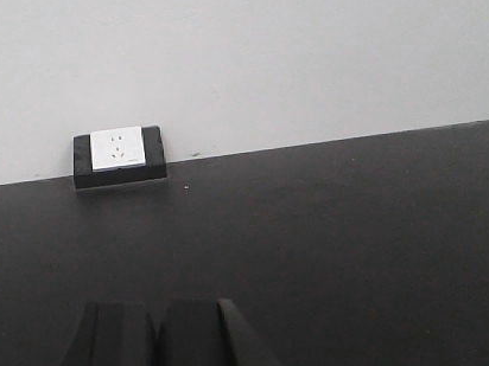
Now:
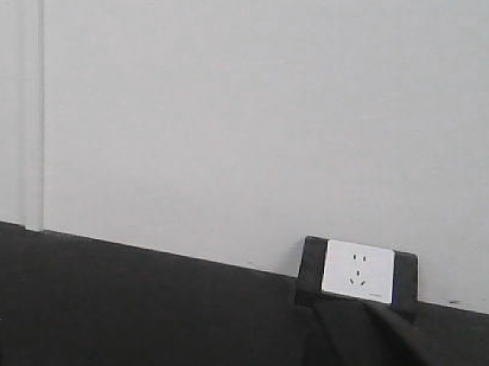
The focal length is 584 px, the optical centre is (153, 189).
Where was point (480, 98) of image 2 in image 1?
out of view
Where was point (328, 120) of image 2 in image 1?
[59, 33]
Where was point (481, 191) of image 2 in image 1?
[186, 61]
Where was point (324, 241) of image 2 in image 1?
[87, 135]
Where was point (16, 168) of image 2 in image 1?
out of view
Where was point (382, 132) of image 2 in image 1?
[103, 33]
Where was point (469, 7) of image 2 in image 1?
out of view
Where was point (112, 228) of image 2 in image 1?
out of view
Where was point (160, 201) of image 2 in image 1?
out of view
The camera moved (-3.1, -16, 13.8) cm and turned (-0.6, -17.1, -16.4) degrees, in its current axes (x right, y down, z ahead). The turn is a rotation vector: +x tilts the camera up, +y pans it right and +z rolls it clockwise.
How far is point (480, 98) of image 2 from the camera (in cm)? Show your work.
In image 1: out of view, so can't triangulate
Estimated depth ≈ 73.2 cm
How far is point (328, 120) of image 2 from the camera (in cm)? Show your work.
In image 1: (59, 33)
Lens distortion: small
With the camera's turn undone = (59, 33) rotated by (0.6, 17.1, 16.4) degrees = (282, 30)
Disparity in y = 30 − 120 = -90 px
Pixels from centre = 30 − 189 = -159 px
Depth = (focal length × move down − pixels from centre × move ahead) ÷ disparity = (584 × (-16) − (-159) × 13.8) ÷ (-90) = (-9344 − (-2194.2)) ÷ (-90) = -7149.8 ÷ (-90) = 79.4 cm
